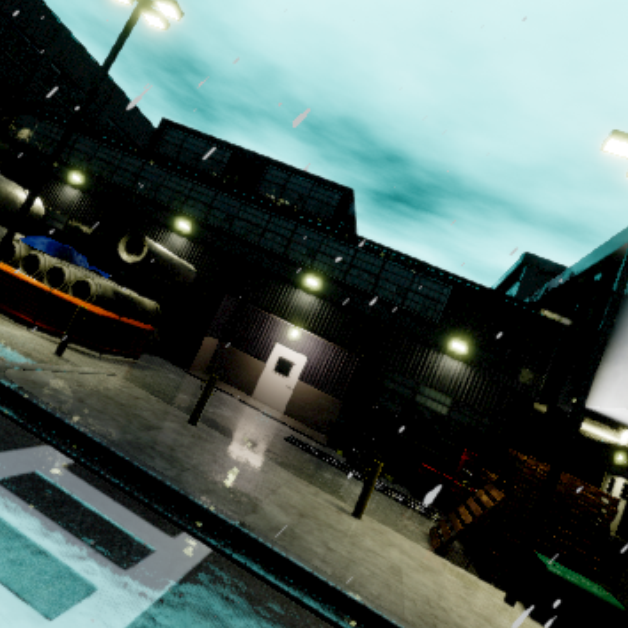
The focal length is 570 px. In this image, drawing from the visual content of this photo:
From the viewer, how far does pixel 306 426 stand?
24.0 m

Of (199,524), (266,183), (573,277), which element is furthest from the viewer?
(266,183)

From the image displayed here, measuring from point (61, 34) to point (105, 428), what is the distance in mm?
34167

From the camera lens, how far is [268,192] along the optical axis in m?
27.0

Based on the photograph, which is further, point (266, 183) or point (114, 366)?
point (266, 183)

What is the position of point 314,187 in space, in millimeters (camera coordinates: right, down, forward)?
(1, -6162, 26729)

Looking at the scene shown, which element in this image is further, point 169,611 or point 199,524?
point 199,524

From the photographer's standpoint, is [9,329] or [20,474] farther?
[9,329]

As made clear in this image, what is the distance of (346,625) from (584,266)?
18.8 m

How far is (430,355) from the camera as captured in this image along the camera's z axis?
72.5 feet

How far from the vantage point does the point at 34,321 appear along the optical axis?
15066mm

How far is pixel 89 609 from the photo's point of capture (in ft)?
17.7

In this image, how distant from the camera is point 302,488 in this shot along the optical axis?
12.8 meters

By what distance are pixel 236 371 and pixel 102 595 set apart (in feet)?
63.2

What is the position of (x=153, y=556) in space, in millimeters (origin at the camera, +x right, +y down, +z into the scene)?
(-1894, 2738, 7002)

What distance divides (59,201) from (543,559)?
2259cm

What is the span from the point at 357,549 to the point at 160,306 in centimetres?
1549

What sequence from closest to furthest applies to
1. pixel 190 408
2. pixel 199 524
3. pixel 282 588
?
1. pixel 282 588
2. pixel 199 524
3. pixel 190 408

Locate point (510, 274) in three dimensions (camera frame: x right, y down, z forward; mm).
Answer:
(15238, -3468, 46291)

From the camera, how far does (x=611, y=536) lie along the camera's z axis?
22369 millimetres

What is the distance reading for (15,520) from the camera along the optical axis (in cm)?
610

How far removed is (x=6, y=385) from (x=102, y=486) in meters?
2.60

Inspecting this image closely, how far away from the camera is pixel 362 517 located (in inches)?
516
